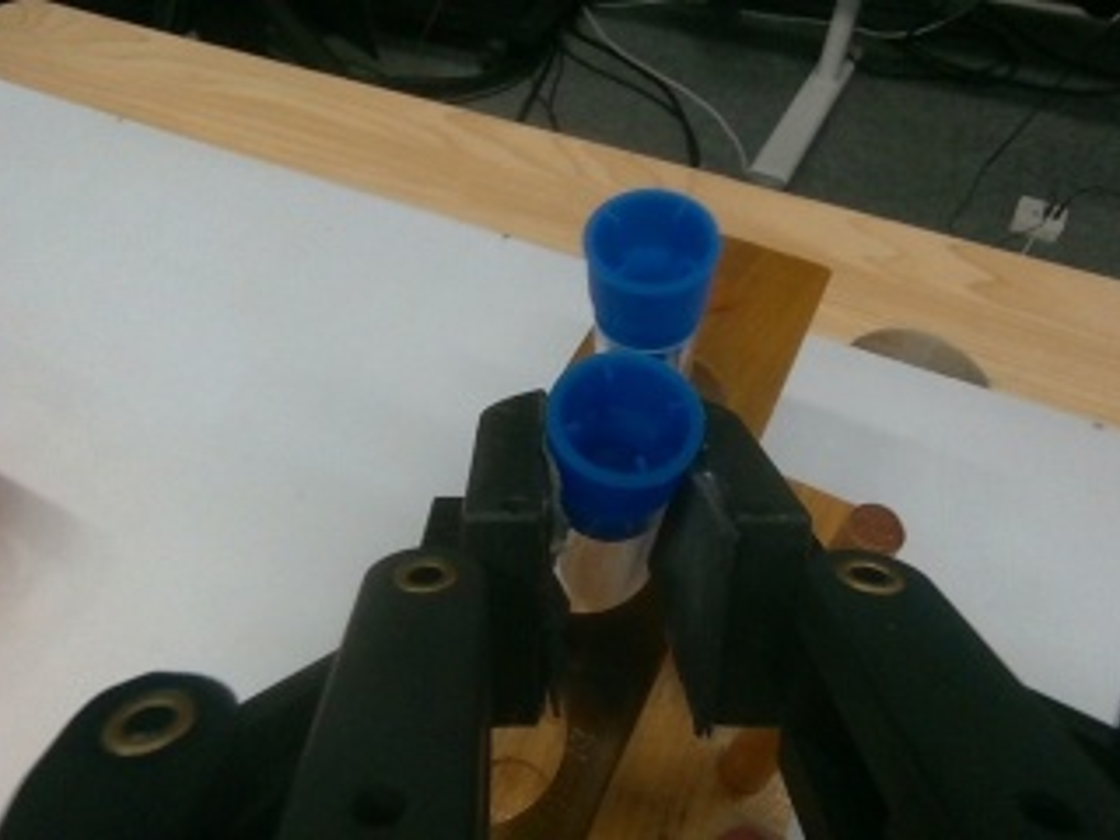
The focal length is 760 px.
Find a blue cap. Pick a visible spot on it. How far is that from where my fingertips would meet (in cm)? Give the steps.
Where the fingertips would meet: at (587, 463), depth ≈ 11.2 cm
Blue cap: at (624, 404), depth ≈ 7.1 cm
Ahead = object depth - fingertip depth = 7.1 - 11.2 = -4.1 cm
Right of the fingertips ≈ 0.0 cm
Down from the fingertips ≈ -0.8 cm
Total distance = sqrt(ahead^2 + right^2 + down^2) = sqrt((-4.1)^2 + 0.0^2 + (-0.8)^2) = 4.2 cm
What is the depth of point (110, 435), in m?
0.234
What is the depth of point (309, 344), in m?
0.255
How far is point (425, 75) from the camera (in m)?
1.474
